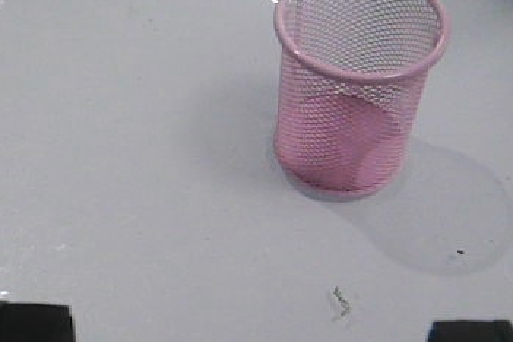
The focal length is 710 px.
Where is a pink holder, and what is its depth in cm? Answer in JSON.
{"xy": [361, 31], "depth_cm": 41.1}
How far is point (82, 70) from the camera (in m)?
0.477
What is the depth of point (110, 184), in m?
0.422
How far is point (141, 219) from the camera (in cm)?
40.8
